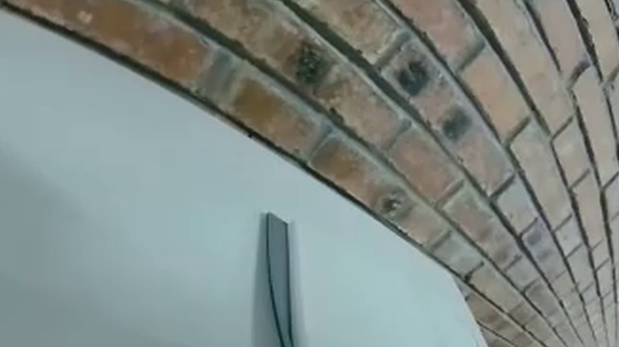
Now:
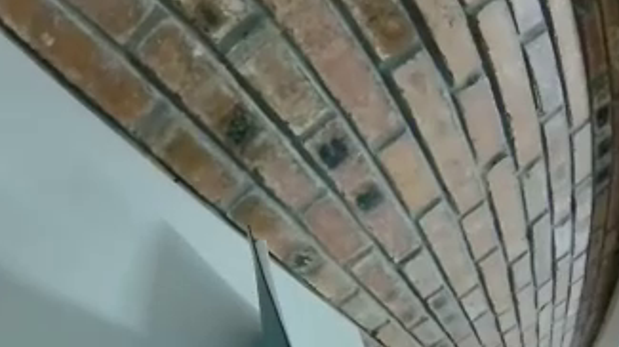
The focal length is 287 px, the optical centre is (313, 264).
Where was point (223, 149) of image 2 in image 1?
[295, 92]
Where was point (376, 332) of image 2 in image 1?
[469, 277]
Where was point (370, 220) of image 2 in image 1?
[459, 149]
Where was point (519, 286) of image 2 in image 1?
[611, 214]
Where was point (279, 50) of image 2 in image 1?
out of view
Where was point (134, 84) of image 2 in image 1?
[188, 40]
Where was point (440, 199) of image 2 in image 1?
[529, 118]
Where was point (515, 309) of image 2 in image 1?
[608, 241]
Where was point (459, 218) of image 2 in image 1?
[550, 139]
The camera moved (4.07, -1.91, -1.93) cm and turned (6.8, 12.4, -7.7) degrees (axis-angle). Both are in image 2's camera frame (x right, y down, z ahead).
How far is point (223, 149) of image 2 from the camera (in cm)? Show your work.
Same point in image 1: (295, 92)
Lens distortion: too large to triangulate
Depth by eye ≈ 28.4 cm
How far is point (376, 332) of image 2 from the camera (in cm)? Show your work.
Same point in image 1: (469, 277)
Lens distortion: too large to triangulate
Depth by eye ≈ 55.0 cm
